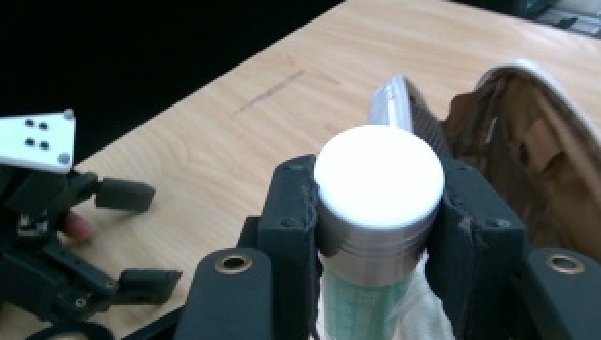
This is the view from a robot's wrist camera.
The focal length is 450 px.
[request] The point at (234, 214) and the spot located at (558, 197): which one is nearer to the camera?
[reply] the spot located at (558, 197)
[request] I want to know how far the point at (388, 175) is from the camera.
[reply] around 90 millimetres
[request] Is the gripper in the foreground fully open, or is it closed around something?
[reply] Closed around an object
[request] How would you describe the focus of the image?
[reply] The image is somewhat soft and blurry, with little fine detail.
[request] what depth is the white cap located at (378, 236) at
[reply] around 85 millimetres
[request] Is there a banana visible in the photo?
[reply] No, there is no banana visible in the photo.
